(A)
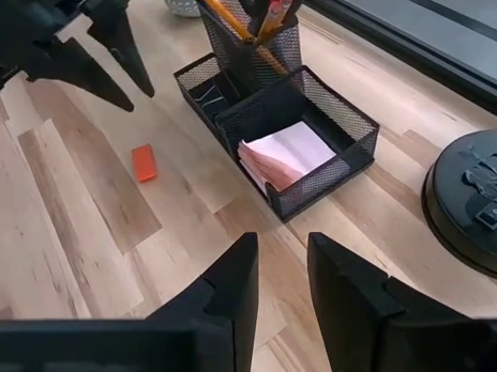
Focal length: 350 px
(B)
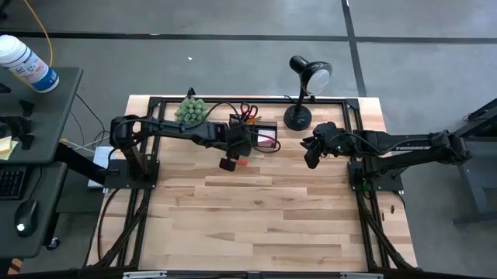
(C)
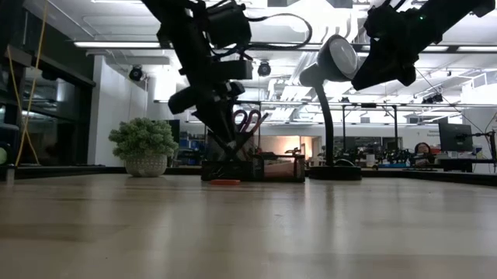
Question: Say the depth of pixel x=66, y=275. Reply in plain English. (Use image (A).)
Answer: Judging by eye, pixel x=66, y=275 is 31.6 cm from the camera.

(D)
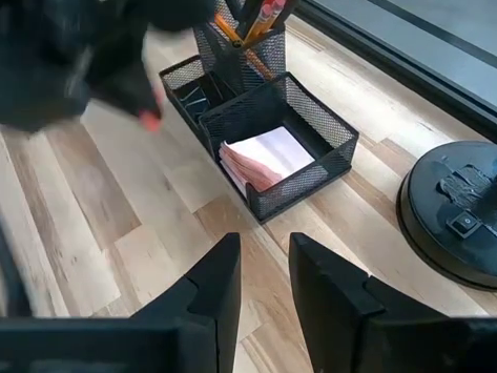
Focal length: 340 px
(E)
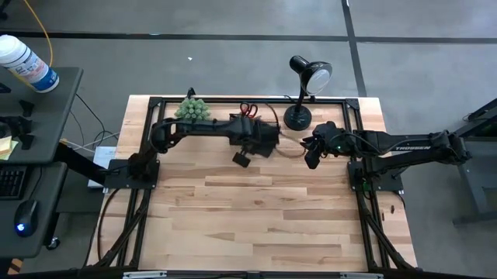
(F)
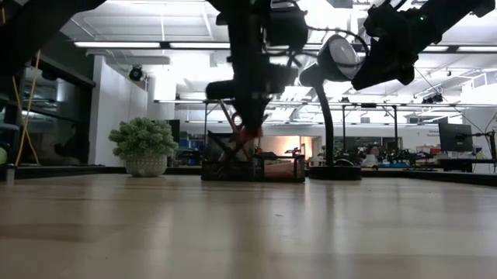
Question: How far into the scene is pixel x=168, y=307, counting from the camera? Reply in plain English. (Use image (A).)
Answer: Measured from the camera, pixel x=168, y=307 is 6.3 cm away.

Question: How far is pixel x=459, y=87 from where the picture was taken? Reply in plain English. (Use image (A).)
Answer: Seen from the camera, pixel x=459, y=87 lies at a depth of 35.5 cm.

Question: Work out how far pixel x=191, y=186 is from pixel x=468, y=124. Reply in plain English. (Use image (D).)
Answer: Measured point to point, pixel x=191, y=186 and pixel x=468, y=124 are 28.6 cm apart.

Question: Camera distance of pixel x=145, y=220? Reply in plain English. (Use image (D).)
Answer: Pixel x=145, y=220 is at a depth of 32.2 cm.

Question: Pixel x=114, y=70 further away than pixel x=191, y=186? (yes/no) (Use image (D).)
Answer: no

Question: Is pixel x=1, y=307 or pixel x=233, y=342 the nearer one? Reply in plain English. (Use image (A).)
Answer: The nearer to the camera, of pixel x=1, y=307 and pixel x=233, y=342, is pixel x=233, y=342.

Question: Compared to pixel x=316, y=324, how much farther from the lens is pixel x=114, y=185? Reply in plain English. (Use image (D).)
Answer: Taking pixel x=316, y=324 as the reference, pixel x=114, y=185 is farther away by 26.7 cm.

